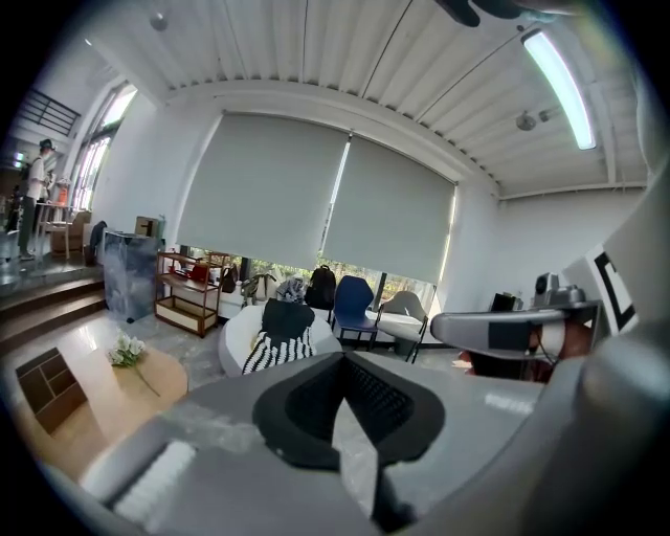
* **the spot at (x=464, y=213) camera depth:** 1.90 m
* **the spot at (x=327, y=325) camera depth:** 1.44 m
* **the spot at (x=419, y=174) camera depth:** 1.85 m
